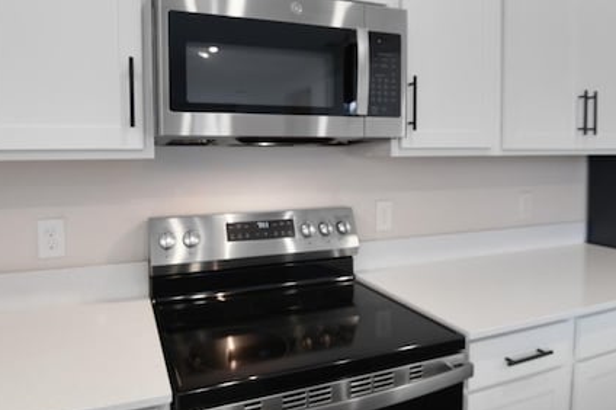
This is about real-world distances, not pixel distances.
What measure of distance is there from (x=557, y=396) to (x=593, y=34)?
137cm

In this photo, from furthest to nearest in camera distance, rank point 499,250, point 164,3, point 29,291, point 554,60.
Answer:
point 499,250 > point 554,60 > point 29,291 > point 164,3

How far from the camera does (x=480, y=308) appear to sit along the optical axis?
135cm

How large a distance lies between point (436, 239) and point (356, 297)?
0.60 metres

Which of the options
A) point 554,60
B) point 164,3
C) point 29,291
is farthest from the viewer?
point 554,60

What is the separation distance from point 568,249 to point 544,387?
3.49 ft

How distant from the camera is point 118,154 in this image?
108 centimetres

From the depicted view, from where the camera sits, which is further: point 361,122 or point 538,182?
point 538,182

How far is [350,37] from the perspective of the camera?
124 cm

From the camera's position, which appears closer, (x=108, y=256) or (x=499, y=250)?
(x=108, y=256)

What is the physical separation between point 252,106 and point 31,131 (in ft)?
1.85

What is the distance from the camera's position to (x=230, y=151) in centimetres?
148

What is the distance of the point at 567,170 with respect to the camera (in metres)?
2.24

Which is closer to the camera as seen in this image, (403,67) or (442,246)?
(403,67)

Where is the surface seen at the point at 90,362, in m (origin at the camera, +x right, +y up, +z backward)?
(-0.50, -0.36, -0.95)

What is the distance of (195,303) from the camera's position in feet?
4.47

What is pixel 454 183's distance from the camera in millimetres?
1942

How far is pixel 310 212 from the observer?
1.56 m

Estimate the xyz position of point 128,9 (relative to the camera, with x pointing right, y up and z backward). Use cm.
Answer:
(-47, 51, -103)

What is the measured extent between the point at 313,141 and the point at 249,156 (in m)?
0.24

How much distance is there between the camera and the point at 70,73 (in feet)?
3.24

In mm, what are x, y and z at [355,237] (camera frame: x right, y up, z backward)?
(170, -117, -1619)

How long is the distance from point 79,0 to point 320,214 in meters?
1.02
